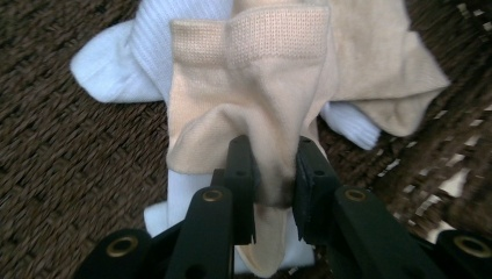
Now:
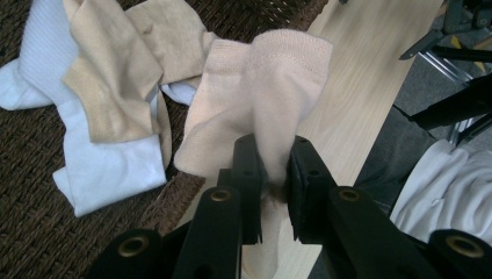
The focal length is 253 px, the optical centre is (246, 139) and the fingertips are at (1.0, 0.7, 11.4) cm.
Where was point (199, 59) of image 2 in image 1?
[394, 75]
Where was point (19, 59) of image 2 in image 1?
[132, 25]
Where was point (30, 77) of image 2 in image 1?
[144, 56]
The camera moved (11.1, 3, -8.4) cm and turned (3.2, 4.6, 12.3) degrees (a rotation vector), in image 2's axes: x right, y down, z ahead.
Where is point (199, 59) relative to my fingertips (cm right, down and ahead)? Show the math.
Same point in image 1: (394, 75)
Lens distortion: small
Without the rotation = (394, 75) rotated by (-3.2, -4.6, -12.3) degrees = (352, 66)
Shift in x = 352 - 199 = 153 px
Pixels from centre = 352 - 246 = 106 px
Depth = (focal length * move right - pixels from centre * move ahead) / shift = (253 * 11.1 - 106 * (-8.4)) / 153 = (2808.3 - (-890.4)) / 153 = 3698.7 / 153 = 24.2 cm
Right of the camera = (x - centre x) * depth / focal length = (199 - 246) * 24.2 / 253 = -4.5 cm
Down from the camera = (y - centre y) * depth / focal length = (59 - 139) * 24.2 / 253 = -7.7 cm
Offset = (right, down, depth) - fingertips = (-4.5, -7.7, 24.2) - (1.0, 0.7, 11.4) = (-5.5, -8.4, 12.8) cm
Between the fingers? no
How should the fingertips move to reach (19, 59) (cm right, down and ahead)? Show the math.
Same point in image 1: (132, 25)
Lens distortion: small
Without the rotation = (132, 25) rotated by (-3.2, -4.6, -12.3) degrees = (88, 66)
Shift in x = 88 - 19 = 69 px
Pixels from centre = 88 - 246 = -158 px
Depth = (focal length * move right - pixels from centre * move ahead) / shift = (253 * 11.1 - (-158) * (-8.4)) / 69 = (2808.3 - 1327.2) / 69 = 1481.1 / 69 = 21.5 cm
Right of the camera ~ -19.5 cm
Down from the camera ~ -6.8 cm
Offset = (right, down, depth) - fingertips = (-19.5, -6.8, 21.5) - (1.0, 0.7, 11.4) = (-20.5, -7.5, 10.1) cm
Between the fingers? no
